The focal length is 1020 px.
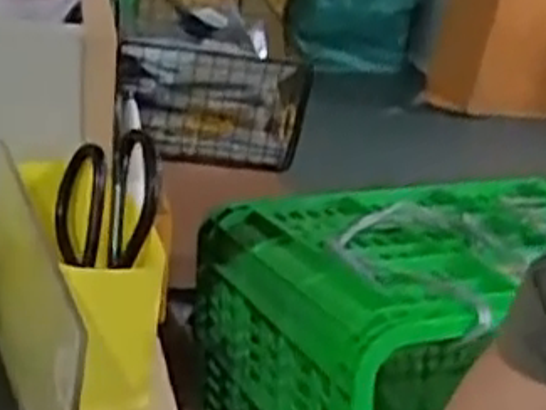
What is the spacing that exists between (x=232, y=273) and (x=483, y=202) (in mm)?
291

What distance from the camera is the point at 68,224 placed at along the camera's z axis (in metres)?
0.61

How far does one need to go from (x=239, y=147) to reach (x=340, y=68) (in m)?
2.06

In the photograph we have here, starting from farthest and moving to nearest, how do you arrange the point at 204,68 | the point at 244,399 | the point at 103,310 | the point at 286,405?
the point at 244,399 > the point at 286,405 > the point at 204,68 > the point at 103,310

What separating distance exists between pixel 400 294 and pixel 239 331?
0.20 m

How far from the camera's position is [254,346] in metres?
0.91

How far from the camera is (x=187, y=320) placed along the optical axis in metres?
1.03

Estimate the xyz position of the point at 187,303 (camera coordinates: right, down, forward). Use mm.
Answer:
(-85, 98, 1014)

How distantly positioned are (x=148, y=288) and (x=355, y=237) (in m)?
0.41

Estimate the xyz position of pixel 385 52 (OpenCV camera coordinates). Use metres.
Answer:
(0.315, -0.427, 2.902)

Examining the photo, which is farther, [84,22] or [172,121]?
[172,121]

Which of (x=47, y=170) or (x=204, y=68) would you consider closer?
(x=47, y=170)

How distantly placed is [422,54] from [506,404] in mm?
2467

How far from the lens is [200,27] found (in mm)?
848

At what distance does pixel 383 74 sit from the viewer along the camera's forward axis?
287.6 centimetres

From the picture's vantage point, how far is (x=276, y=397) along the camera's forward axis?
812mm

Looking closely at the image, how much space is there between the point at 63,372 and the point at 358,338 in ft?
1.05

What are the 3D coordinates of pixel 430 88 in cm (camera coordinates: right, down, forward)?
(43.7, -32.5, 288.0)

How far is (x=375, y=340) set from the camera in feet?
2.25

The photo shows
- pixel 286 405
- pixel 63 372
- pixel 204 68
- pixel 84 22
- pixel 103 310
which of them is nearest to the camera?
pixel 63 372

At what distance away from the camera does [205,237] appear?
96.4 cm

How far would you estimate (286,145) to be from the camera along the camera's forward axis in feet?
2.48

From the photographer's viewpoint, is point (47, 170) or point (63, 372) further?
point (47, 170)
